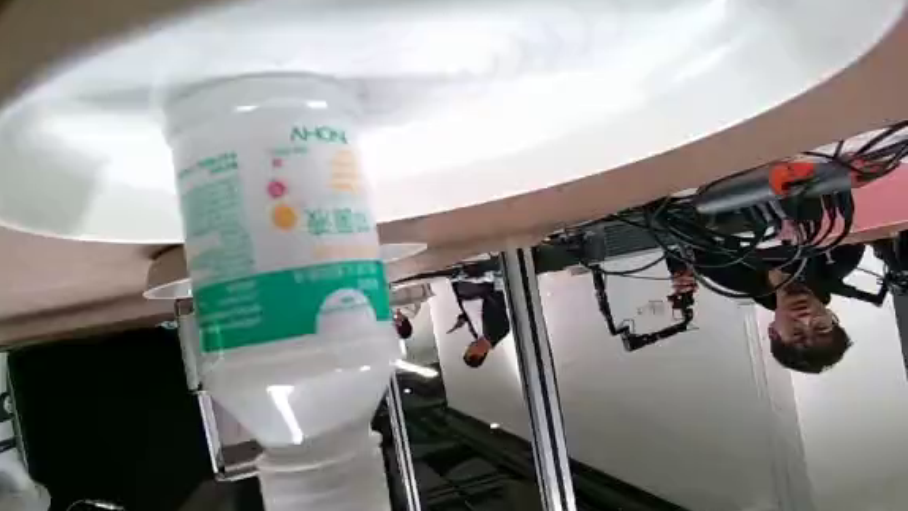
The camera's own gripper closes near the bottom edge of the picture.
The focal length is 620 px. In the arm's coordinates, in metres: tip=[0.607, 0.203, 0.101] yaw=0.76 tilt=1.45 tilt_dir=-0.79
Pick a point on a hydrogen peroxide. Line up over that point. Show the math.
Hydrogen peroxide: pixel (283, 314)
Going straight down, the gripper lands at: (372, 503)
Error right in the picture ≈ -0.007 m
Error up in the picture ≈ 0.026 m
Picture right, in the arm's axes = (cos(yaw), sin(yaw)) = (cos(0.76), sin(0.76)) = (0.725, 0.689)
Picture up, in the arm's axes = (-sin(yaw), cos(yaw)) = (-0.689, 0.725)
Move = error right * picture right + error up * picture up = -0.007 * (0.725, 0.689) + 0.026 * (-0.689, 0.725) = (-0.023, 0.014) m
Target = tip + move = (0.607, 0.203) + (-0.023, 0.014) = (0.584, 0.217) m
Length of the move = sqrt((-0.023)^2 + 0.014^2) = 0.027 m
Already lined up (within 0.02 m)? 0.027 >= 0.02, so no
